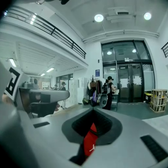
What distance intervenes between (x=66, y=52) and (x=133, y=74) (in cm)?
377.8

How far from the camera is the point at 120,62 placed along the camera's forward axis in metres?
2.403

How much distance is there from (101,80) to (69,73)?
9.756 ft

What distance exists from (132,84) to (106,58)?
246.1 cm

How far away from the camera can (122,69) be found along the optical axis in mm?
2379

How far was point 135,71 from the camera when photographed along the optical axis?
6.342ft

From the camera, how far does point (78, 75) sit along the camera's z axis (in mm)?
3760

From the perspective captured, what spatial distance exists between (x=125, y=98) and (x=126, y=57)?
267.3 cm

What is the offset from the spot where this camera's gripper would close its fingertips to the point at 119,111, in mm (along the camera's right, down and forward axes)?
(1388, 1140, 1464)

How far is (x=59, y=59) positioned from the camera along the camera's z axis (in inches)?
87.75

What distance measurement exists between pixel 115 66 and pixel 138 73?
154.1 cm

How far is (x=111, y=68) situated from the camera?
9.117ft

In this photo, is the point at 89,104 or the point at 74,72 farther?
the point at 74,72

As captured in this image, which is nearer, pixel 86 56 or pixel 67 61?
pixel 67 61

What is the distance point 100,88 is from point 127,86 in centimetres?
165.8

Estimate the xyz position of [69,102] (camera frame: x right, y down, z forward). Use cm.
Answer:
(-108.5, 136.4, 358.6)

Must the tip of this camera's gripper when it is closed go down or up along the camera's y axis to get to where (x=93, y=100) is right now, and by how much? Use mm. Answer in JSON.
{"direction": "down", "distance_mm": 843}

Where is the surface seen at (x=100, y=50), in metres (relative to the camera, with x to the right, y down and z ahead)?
(1.070, -2.311, 2.929)

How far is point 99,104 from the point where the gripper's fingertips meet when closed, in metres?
2.861

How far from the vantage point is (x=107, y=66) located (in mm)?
2939

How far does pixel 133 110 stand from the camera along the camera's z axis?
131.7cm

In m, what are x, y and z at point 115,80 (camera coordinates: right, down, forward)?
(1.920, -0.236, 2.629)

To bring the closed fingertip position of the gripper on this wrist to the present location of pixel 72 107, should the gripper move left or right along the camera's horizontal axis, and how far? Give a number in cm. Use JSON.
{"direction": "left", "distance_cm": 69.9}

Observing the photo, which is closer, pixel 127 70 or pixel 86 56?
pixel 127 70

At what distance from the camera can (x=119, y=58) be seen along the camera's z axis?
2.482 m
